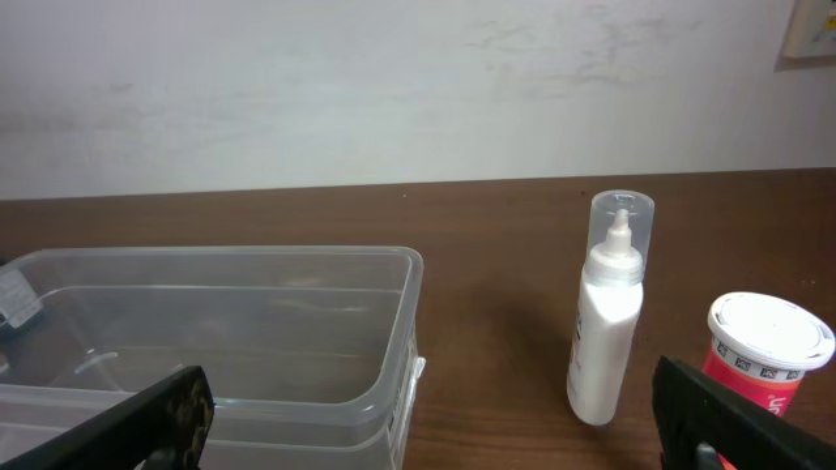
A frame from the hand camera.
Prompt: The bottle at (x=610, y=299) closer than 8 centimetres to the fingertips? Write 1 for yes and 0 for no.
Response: 0

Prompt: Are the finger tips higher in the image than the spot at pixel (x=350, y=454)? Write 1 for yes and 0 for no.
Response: 1.

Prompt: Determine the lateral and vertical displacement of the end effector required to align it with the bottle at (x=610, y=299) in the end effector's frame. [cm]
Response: Move the gripper 10.2 centimetres right and 5.2 centimetres down.

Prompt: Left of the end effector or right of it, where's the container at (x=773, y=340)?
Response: Pretty sure it's right.

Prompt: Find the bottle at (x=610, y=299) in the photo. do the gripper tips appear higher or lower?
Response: The gripper tips are lower in the photo.

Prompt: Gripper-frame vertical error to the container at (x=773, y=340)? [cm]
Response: Shift 4.4 centimetres down.

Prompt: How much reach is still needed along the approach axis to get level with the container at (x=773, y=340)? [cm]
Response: The container at (x=773, y=340): 7.3 centimetres.

